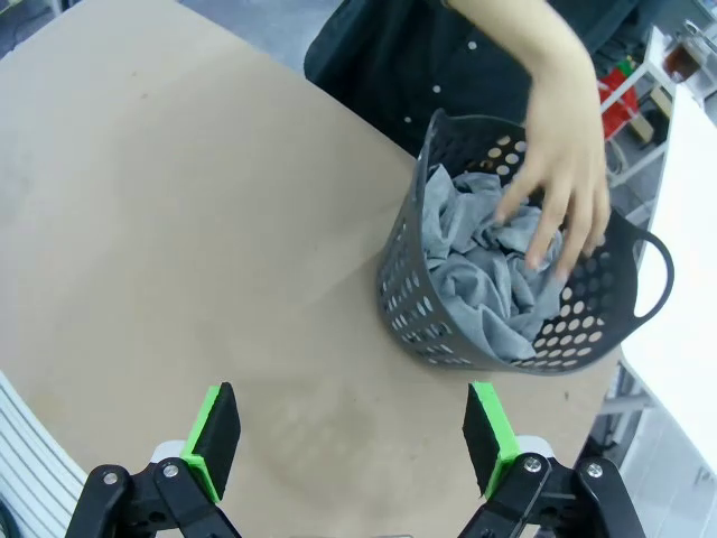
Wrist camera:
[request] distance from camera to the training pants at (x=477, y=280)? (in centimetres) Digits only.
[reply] 39.9
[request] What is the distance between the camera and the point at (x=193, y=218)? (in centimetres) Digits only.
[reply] 47.2
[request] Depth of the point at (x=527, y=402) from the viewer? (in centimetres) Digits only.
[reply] 50.5
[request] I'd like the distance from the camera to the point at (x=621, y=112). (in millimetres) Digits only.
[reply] 1706
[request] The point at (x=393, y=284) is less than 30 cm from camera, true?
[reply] No
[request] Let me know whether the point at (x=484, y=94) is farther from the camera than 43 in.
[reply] No
